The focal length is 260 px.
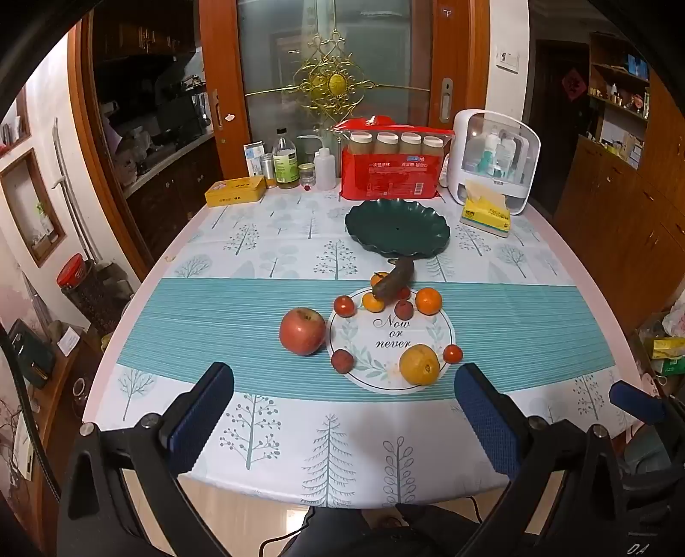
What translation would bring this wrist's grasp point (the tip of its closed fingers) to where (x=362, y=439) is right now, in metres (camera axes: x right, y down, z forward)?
(0.027, 0.149, 0.158)

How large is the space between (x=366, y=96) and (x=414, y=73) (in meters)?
0.185

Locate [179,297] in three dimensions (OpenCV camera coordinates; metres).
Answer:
(-0.327, 0.015, 0.463)

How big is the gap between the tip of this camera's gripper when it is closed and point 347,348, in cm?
25.9

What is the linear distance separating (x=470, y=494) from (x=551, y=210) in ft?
10.089

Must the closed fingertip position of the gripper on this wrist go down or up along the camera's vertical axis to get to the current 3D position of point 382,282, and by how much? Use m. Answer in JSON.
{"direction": "up", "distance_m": 0.047}

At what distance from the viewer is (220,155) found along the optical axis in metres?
0.804

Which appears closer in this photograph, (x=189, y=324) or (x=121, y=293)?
(x=189, y=324)

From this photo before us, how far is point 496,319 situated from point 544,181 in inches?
120.59

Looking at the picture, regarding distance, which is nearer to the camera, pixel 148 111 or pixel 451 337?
pixel 451 337

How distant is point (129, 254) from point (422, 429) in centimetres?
150.8

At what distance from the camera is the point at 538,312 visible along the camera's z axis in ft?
1.355

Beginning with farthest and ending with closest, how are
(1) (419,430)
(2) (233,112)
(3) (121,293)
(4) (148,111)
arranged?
(4) (148,111) > (3) (121,293) > (2) (233,112) > (1) (419,430)

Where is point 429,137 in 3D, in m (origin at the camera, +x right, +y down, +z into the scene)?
(0.239, -0.410, 0.594)

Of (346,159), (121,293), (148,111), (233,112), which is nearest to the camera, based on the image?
(346,159)

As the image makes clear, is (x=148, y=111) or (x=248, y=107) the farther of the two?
(x=148, y=111)

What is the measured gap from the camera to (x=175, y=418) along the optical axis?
0.068m

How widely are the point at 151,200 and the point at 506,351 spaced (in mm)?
1776

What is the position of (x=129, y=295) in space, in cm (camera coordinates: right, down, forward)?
(-131.0, 3.1, 124.2)

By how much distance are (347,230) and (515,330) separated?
393 mm

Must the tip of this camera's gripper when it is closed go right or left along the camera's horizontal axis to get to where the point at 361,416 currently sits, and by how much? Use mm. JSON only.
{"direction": "right", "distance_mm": 27}

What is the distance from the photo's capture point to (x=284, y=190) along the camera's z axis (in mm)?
777

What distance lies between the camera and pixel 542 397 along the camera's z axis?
0.968 ft

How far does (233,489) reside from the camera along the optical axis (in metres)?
0.237

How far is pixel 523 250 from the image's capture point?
0.550 m

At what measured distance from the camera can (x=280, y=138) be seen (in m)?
0.681

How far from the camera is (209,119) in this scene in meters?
1.892
